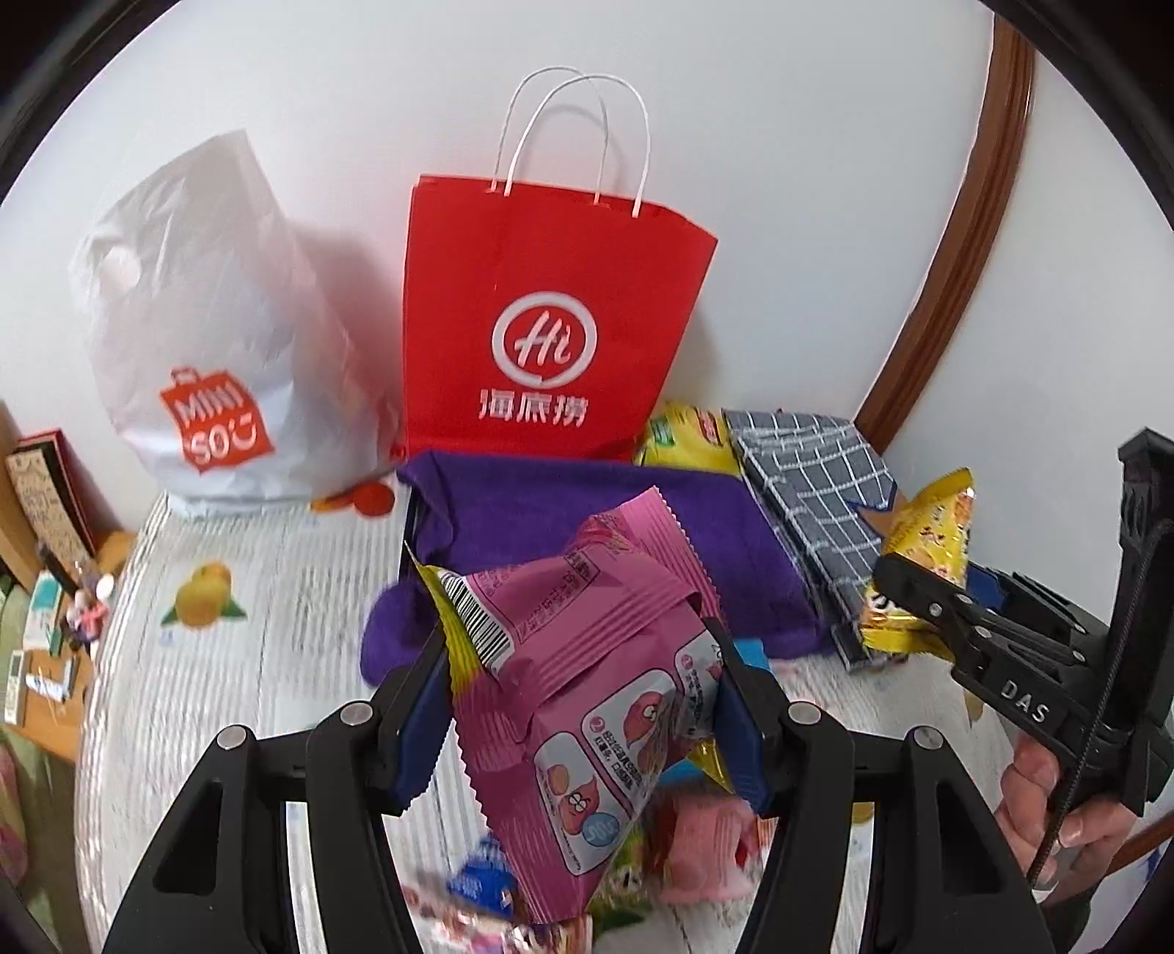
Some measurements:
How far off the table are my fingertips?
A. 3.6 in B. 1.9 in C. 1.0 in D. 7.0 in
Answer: D.
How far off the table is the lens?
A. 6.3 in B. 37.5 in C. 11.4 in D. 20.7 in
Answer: C.
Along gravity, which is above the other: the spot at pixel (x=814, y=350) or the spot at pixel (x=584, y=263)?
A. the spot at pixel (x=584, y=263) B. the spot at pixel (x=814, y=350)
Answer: A.
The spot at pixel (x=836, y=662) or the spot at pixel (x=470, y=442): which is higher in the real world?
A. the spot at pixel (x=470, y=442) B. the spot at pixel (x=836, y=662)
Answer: A.
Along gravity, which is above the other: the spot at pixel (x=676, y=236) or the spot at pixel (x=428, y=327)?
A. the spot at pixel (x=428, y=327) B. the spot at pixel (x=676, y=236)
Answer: B.
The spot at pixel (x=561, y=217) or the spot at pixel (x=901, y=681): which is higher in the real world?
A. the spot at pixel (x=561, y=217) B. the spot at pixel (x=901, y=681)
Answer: A.
